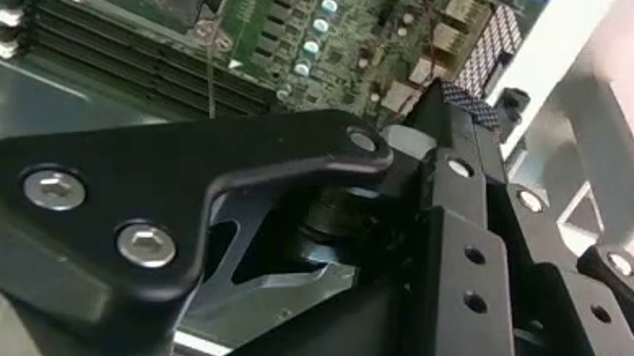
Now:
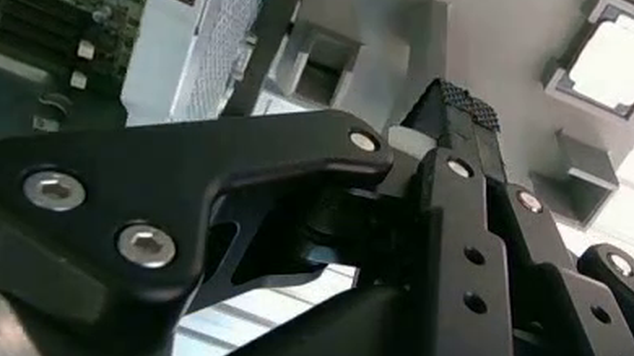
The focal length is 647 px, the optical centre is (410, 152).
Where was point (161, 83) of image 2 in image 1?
hidden
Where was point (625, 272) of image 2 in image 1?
on the gripper
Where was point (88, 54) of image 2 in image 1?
hidden
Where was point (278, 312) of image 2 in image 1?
out of view
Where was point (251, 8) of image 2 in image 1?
hidden
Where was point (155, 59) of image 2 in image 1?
hidden
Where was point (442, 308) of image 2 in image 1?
on the gripper
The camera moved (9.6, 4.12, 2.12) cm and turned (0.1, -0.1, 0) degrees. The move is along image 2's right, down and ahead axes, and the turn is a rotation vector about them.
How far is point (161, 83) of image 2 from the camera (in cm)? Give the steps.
Same point in image 1: hidden, so can't triangulate
Depth ≈ 20.4 cm
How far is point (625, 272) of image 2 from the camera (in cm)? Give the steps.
Same point in image 1: it moves with the camera, so can't triangulate
Depth ≈ 12.3 cm
